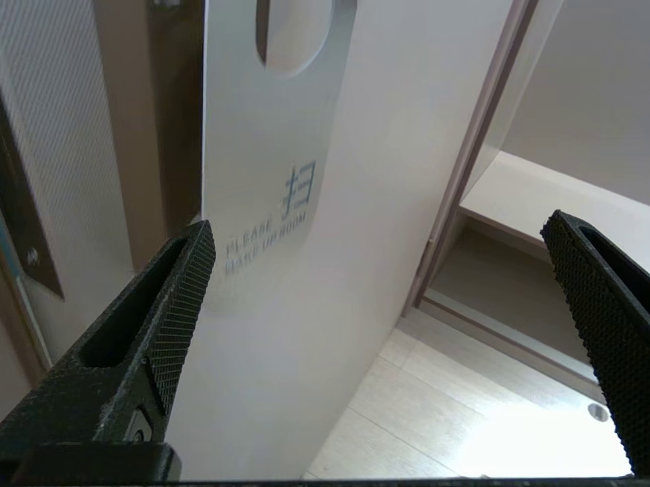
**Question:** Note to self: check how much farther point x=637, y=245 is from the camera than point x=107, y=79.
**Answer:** Depth difference is 0.927m.

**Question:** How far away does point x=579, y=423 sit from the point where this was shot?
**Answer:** 1.239m or so.

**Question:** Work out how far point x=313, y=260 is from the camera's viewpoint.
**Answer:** 0.474m from the camera.

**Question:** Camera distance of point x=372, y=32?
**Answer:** Roughly 0.376m from the viewpoint.

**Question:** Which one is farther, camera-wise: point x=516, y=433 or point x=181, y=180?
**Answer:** I think point x=516, y=433.

